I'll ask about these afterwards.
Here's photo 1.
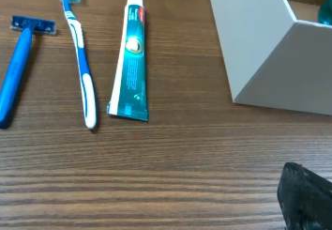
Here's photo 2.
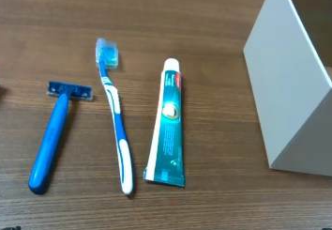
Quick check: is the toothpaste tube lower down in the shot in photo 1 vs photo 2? no
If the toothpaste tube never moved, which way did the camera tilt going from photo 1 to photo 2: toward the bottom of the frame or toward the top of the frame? toward the top of the frame
